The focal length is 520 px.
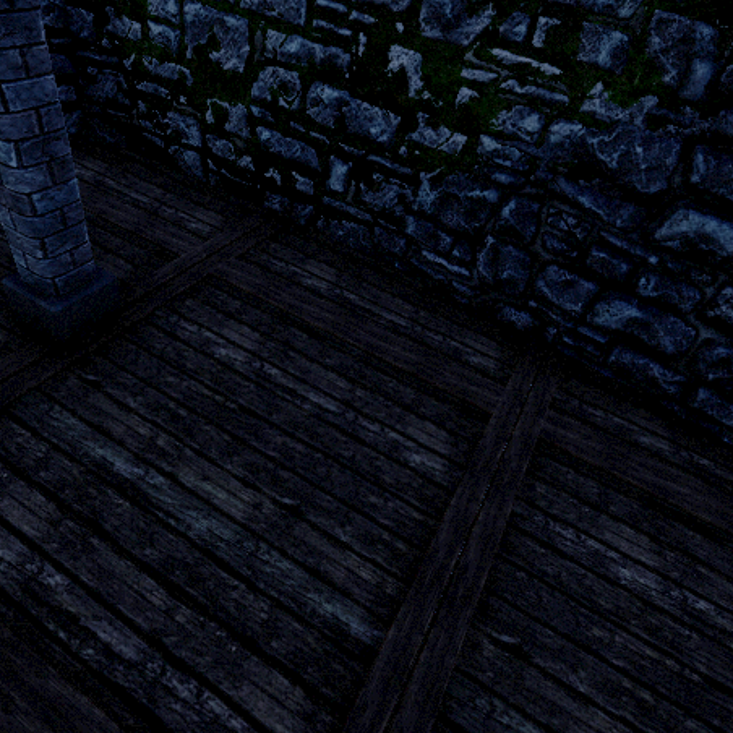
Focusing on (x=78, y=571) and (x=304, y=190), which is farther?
(x=304, y=190)

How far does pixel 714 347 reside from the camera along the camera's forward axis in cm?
381

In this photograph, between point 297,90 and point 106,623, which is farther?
point 297,90

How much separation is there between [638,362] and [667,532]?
132cm

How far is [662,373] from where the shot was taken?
4.10 metres

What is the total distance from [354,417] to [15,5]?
297 centimetres

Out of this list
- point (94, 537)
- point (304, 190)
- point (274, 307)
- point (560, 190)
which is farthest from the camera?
point (304, 190)

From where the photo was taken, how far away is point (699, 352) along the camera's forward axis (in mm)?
3895

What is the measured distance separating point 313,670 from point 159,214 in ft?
14.0

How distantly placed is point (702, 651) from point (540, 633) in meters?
0.90

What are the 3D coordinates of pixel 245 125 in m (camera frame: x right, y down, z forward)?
(-1.21, -2.40, 4.97)

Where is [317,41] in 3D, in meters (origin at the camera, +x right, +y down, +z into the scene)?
(-0.42, -2.73, 4.16)

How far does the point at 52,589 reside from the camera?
2564 mm

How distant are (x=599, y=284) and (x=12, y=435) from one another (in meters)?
4.24

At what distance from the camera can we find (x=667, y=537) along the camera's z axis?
342 centimetres

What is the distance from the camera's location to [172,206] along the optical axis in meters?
5.20

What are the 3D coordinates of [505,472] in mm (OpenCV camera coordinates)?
(905, 689, 3510)

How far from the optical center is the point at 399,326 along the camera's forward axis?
175 inches

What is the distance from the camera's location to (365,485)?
130 inches

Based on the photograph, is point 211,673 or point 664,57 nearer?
point 211,673

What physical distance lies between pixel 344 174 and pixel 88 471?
3.30 m

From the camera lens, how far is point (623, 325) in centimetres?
407

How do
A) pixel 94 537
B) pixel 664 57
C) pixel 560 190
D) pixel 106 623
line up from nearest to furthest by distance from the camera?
pixel 106 623, pixel 94 537, pixel 664 57, pixel 560 190
